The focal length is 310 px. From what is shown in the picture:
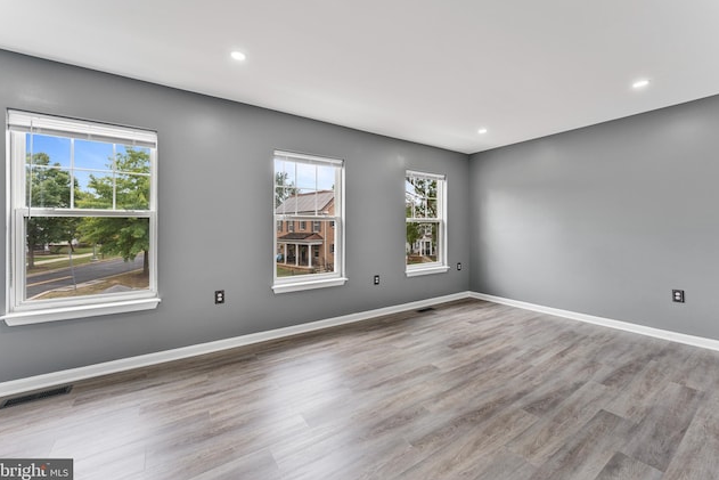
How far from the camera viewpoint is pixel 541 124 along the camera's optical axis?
154 inches

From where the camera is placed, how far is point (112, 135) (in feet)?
8.71

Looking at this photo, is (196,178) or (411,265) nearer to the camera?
(196,178)

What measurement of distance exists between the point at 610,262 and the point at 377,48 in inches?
146

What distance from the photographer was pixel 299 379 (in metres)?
2.50

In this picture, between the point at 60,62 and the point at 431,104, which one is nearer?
the point at 60,62

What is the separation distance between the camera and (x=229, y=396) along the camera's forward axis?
2.24m

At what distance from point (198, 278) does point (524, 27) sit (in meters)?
3.31

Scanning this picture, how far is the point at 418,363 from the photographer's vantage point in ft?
9.18

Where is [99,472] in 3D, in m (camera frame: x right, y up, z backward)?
(-1.29, -1.15, -1.53)

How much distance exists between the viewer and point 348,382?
2441mm

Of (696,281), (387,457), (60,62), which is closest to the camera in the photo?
(387,457)

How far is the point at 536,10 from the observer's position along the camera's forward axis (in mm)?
1888

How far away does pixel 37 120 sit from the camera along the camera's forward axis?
7.82ft

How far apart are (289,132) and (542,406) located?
3.41 meters

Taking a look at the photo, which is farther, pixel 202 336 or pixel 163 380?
pixel 202 336

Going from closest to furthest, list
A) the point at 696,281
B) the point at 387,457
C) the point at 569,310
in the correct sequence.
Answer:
the point at 387,457 < the point at 696,281 < the point at 569,310

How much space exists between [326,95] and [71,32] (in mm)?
1882

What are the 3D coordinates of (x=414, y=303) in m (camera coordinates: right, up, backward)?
(0.82, -0.96, -4.66)

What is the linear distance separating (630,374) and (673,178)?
2.23 m

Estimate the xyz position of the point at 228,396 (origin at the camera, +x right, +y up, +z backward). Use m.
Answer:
(-0.95, -1.14, -2.24)

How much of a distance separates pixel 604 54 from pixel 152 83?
3.73 metres

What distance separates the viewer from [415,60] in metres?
2.46
